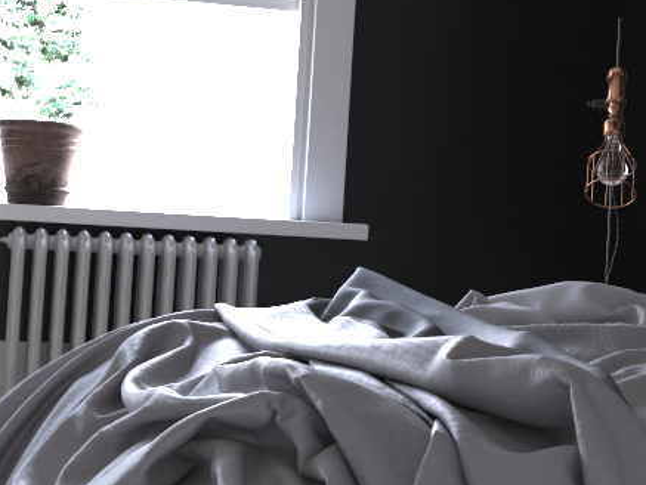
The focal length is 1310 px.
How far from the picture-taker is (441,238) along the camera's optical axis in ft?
19.9

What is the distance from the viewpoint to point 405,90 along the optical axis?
5.99 meters

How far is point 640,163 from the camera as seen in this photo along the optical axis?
608 cm

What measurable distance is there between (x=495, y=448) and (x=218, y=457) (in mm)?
360

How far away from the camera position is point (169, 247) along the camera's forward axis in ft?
17.6

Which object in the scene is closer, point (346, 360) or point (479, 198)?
point (346, 360)

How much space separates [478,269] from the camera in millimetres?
6113

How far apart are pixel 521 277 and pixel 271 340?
388 cm

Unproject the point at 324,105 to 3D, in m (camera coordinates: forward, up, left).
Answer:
(5.75, 0.60, -0.01)

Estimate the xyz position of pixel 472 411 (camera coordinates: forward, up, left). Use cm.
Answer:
(187, -24, -21)

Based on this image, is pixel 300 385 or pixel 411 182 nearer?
pixel 300 385

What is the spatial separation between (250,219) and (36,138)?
951 millimetres

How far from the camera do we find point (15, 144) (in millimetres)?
5270

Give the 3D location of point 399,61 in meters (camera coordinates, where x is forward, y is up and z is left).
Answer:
(5.98, 0.83, -0.35)

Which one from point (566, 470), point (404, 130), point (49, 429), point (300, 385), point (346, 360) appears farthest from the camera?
point (404, 130)

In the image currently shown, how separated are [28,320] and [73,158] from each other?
27.2 inches

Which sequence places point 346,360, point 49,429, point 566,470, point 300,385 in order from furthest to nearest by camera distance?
point 49,429 > point 346,360 > point 300,385 > point 566,470

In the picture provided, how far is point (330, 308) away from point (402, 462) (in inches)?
51.6

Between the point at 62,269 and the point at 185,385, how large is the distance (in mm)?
3041

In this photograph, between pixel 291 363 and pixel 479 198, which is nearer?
pixel 291 363

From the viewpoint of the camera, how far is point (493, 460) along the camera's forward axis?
1652 millimetres

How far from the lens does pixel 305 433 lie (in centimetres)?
175

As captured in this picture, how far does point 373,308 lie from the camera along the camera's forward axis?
110 inches
